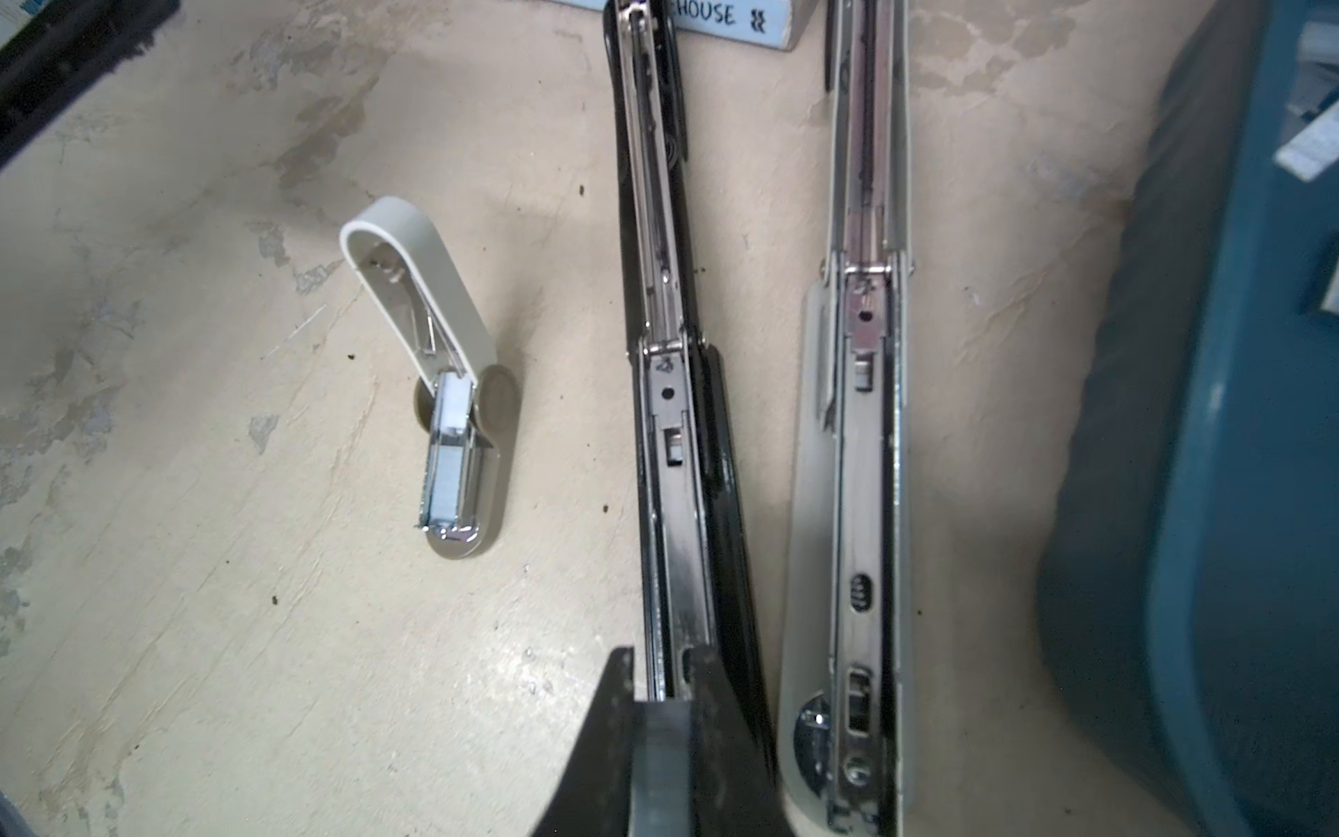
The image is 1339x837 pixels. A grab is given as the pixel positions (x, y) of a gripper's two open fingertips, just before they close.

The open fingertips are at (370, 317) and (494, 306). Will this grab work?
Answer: Yes

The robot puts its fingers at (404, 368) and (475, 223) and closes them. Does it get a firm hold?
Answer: Yes

